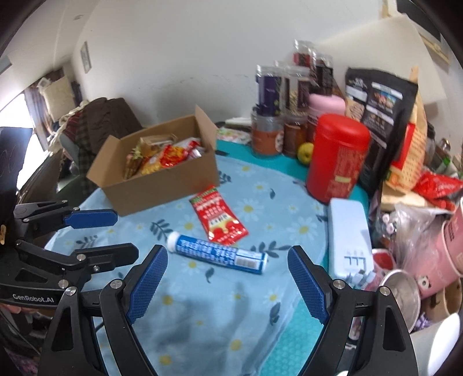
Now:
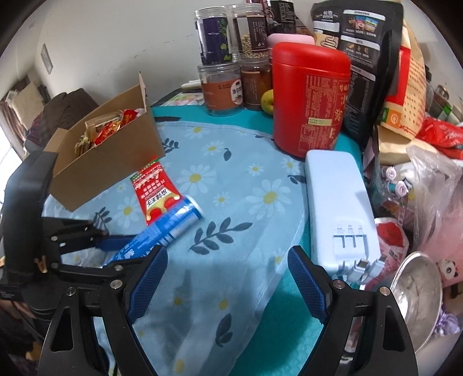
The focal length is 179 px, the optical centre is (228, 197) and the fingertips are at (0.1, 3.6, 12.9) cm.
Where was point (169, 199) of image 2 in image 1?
[230, 222]
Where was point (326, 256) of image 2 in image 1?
[339, 270]
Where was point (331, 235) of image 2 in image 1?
[343, 256]
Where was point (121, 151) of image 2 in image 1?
[188, 176]
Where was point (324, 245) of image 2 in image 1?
[338, 263]
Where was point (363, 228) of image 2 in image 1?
[364, 254]
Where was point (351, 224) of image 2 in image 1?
[356, 250]
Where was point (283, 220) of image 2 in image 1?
[312, 245]
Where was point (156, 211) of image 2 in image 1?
[218, 230]
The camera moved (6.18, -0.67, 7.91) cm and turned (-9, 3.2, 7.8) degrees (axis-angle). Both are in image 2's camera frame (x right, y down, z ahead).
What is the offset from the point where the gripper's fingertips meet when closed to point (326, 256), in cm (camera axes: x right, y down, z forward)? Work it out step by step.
In image 1: (339, 270)
Lens distortion: too large to triangulate
Depth ≈ 12.8 cm
Right of the camera ≈ 8.3 cm
Down from the camera ≈ 5.0 cm
From the fingertips = (right, down, depth) - fingertips = (8.3, 5.0, 12.8) - (0.1, 3.6, 12.9) = (8.2, 1.4, -0.1) cm
Would closing now pinch that exact spot? no
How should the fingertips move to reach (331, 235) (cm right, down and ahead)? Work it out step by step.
In image 1: (343, 256)
Lens distortion: too large to triangulate
Depth ≈ 13.7 cm
Right of the camera ≈ 9.2 cm
Down from the camera ≈ 3.4 cm
From the fingertips = (right, down, depth) - fingertips = (9.2, 3.4, 13.7) - (0.1, 3.6, 12.9) = (9.1, -0.2, 0.8) cm
Would closing now pinch that exact spot? no
